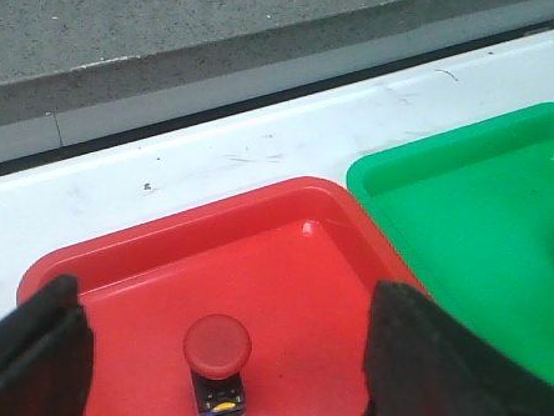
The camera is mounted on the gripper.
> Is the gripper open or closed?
The gripper is open.
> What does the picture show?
A red tray holding an object with a round red top and a dark lower part sits beside a green tray on a white surface, with blurry dark gripper fingers in the foreground.
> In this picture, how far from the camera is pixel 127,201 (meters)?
Approximately 0.515 metres.
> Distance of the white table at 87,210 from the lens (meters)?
Approximately 0.506 metres.
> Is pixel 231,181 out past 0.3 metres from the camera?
Yep.
